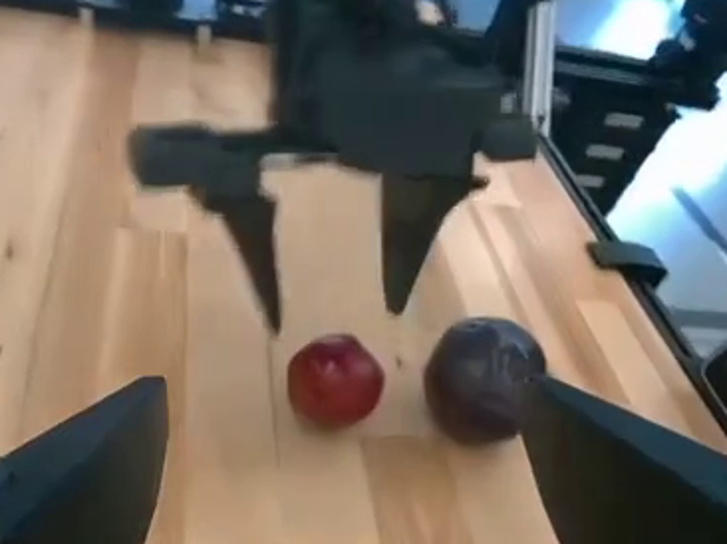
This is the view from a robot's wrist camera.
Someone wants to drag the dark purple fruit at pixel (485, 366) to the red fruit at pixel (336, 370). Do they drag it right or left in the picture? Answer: left
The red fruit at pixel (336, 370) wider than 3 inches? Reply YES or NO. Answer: NO
